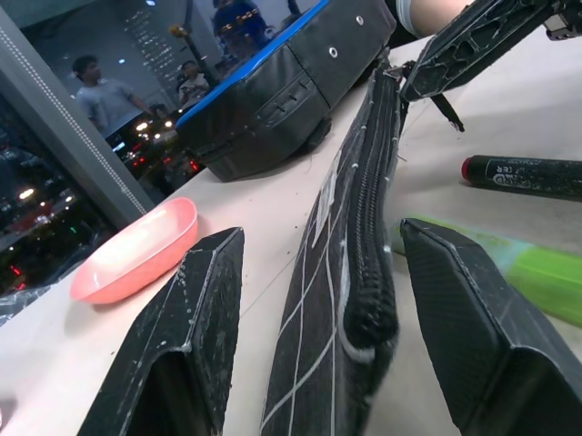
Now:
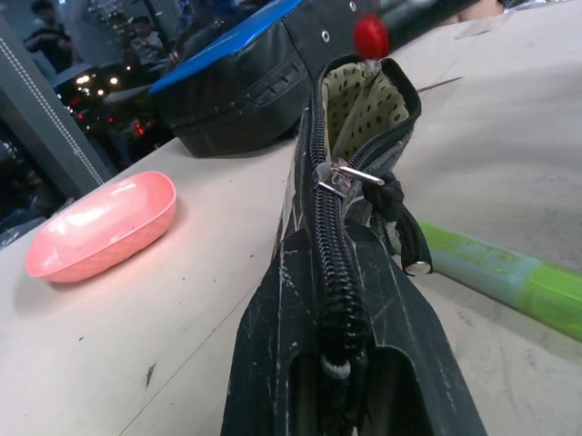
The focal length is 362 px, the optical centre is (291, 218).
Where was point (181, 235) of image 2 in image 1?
hidden
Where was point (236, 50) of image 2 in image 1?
[244, 77]
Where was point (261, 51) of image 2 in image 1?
[267, 74]
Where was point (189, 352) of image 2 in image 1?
hidden
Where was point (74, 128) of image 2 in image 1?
[121, 169]
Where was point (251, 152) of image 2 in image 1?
[271, 171]
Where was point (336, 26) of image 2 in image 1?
[344, 41]
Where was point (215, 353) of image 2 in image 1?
hidden
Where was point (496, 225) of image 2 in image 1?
[496, 214]
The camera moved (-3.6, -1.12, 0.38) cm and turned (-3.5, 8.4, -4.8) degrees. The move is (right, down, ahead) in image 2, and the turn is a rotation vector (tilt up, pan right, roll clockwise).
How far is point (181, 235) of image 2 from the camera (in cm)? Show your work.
Same point in image 1: hidden, so can't triangulate
Depth: about 33.4 cm
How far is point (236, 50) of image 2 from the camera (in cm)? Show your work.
Same point in image 1: (244, 77)
Lens distortion: small
With the camera's turn undone = (244, 77) rotated by (3.5, -8.4, 4.8) degrees = (200, 40)
Parallax in x = 200 - 236 = -36 px
Pixels from centre = 200 - 291 = -91 px
Depth = (focal length * move right - pixels from centre * move ahead) / parallax = (362 * (-3.6) - (-91) * 0.38) / (-36) = (-1303.2 - (-34.58)) / (-36) = -1268.62 / (-36) = 35.2 cm
